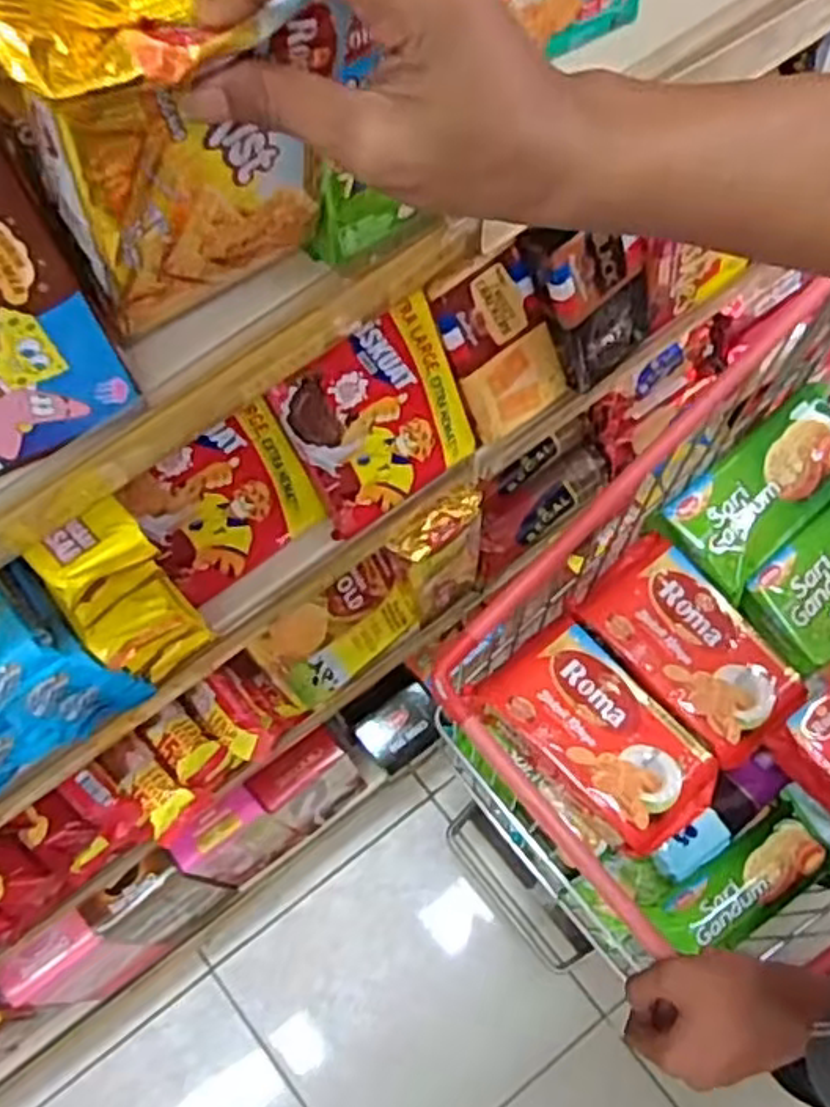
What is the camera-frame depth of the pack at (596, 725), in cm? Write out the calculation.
Opposite edges: (515, 655), (688, 825)
Real span across the line of sight ≈ 20.2 cm
Span in pixels = √((688 - 515)² + (825 - 655)²) = 243 px
Focal length ≈ 890 px
Distance = focal length × real span / span in pixels = 890 × 20.2 / 243 = 74.0 cm
